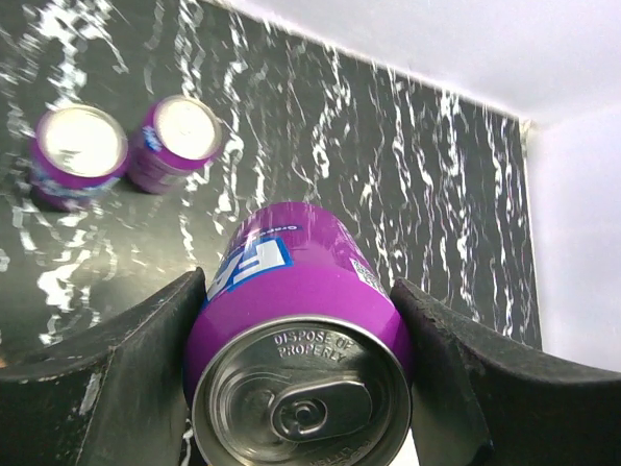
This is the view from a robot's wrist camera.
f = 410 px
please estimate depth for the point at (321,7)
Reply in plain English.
From the lens, the point at (321,7) is about 53.7 centimetres away.

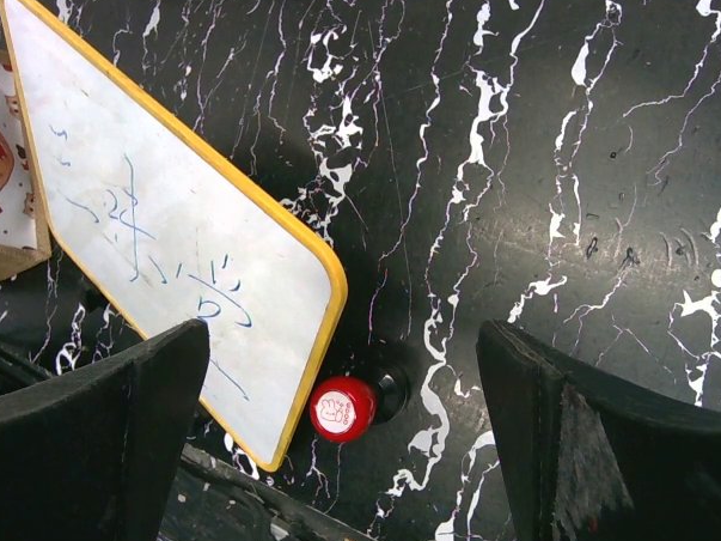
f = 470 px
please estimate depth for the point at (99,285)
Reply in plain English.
From the lens, the point at (99,285) is about 39.3 centimetres away.

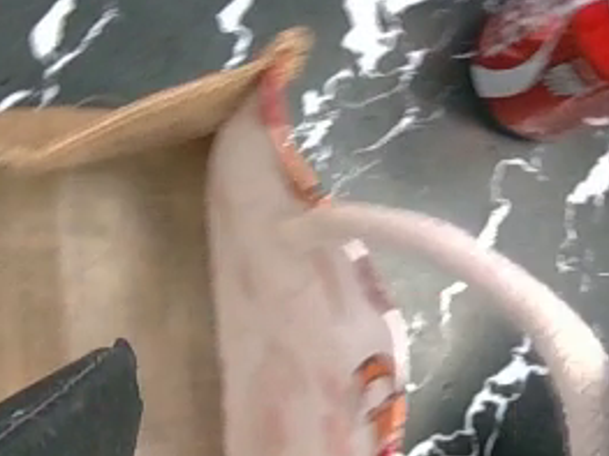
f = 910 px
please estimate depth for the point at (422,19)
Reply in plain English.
From the lens, the point at (422,19) is about 39.3 centimetres away.

